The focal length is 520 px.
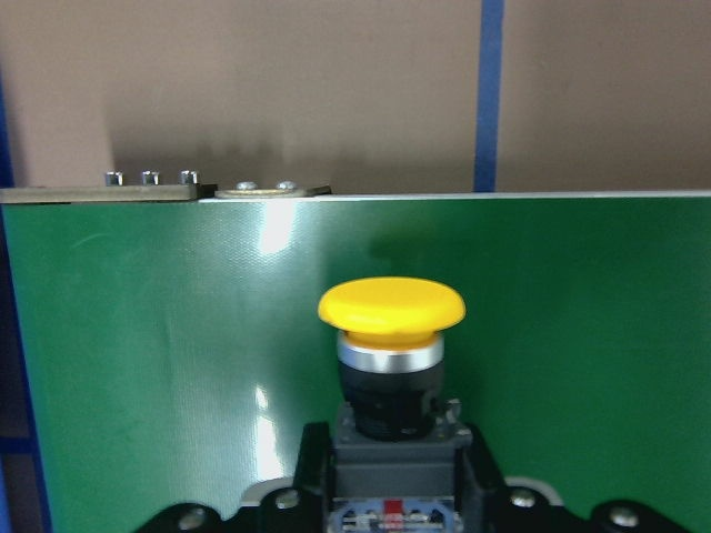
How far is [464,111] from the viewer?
0.239 meters

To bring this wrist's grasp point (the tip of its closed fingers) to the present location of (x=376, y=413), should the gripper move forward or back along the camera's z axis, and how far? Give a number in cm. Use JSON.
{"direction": "back", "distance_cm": 2.4}

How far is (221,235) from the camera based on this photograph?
18.7cm

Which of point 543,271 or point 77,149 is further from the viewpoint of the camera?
point 77,149

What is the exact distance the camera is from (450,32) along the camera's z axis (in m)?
0.233

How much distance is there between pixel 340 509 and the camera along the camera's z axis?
13.6 cm

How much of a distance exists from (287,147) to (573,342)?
153 mm

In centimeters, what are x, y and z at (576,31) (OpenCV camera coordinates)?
(9.7, -10.6, 22.9)

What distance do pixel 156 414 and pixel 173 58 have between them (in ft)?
0.533

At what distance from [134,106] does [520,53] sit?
18.3 centimetres

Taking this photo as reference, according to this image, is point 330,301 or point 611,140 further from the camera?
point 611,140

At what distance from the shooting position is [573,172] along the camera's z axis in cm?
24.0

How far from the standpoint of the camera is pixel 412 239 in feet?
0.599

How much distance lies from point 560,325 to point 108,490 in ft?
0.623

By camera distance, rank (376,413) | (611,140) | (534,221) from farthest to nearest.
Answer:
1. (611,140)
2. (534,221)
3. (376,413)

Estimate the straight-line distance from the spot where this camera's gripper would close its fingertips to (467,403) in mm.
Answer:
44

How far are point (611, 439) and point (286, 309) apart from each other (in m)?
0.130

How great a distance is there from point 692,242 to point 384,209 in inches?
4.17

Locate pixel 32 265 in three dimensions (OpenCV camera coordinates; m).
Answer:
(-0.123, -0.001, 0.194)

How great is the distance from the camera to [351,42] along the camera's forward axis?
236mm

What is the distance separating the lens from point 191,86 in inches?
9.65

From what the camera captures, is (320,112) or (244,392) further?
(320,112)

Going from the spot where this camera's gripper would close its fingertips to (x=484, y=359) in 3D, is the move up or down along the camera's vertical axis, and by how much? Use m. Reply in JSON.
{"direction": "up", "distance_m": 0.024}

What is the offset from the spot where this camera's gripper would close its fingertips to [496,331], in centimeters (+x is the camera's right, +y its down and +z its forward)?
(3.8, -3.5, 2.7)

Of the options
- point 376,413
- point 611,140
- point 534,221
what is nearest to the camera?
point 376,413

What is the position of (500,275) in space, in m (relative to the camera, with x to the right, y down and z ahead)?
(0.050, 0.003, 0.183)

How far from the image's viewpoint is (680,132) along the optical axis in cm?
23.4
